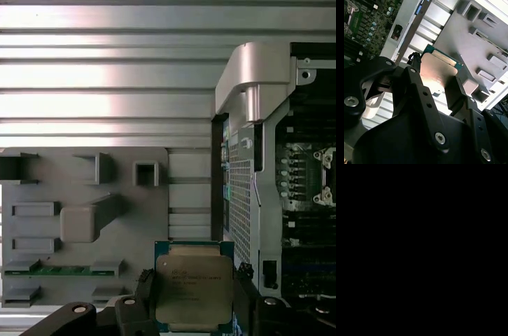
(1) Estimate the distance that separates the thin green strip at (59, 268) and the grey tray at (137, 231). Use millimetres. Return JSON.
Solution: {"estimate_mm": 110}
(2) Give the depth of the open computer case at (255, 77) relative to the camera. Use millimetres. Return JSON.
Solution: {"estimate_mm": 198}
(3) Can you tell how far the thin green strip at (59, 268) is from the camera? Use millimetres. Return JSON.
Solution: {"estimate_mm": 357}
